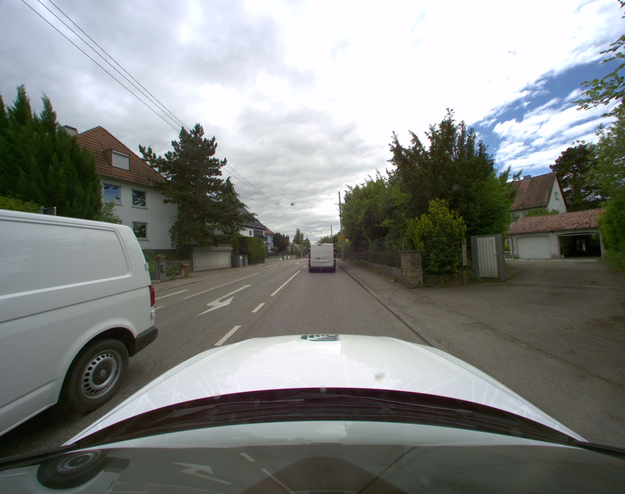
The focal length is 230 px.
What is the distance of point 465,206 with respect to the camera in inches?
369

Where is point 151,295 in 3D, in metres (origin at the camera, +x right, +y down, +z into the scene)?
(-2.24, 0.66, 3.17)

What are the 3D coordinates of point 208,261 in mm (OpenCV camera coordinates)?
(-10870, 1558, 23406)

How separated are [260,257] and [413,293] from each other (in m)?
28.7

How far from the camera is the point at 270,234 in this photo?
225 ft

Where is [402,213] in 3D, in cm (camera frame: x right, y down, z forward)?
(404, -152, 1105)

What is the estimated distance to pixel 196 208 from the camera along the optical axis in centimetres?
2161

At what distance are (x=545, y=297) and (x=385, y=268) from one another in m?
5.70

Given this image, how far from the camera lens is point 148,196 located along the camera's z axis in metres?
20.5

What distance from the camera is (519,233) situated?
2383cm

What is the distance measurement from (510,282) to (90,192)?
17.1 meters

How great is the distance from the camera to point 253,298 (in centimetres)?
748

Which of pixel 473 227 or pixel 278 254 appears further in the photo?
pixel 278 254

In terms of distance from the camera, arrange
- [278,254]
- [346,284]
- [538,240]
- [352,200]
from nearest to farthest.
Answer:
[346,284] → [352,200] → [538,240] → [278,254]

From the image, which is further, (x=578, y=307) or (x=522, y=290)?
(x=522, y=290)

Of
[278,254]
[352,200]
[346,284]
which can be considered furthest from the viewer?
[278,254]

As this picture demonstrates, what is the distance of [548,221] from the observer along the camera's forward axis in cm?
2317

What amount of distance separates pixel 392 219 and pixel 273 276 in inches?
300

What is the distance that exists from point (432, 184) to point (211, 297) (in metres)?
9.48

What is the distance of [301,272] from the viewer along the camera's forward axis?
15.5 metres

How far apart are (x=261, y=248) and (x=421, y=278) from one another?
28.8 metres

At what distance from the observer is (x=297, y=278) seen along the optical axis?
12.3m

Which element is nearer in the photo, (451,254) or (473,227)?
(451,254)
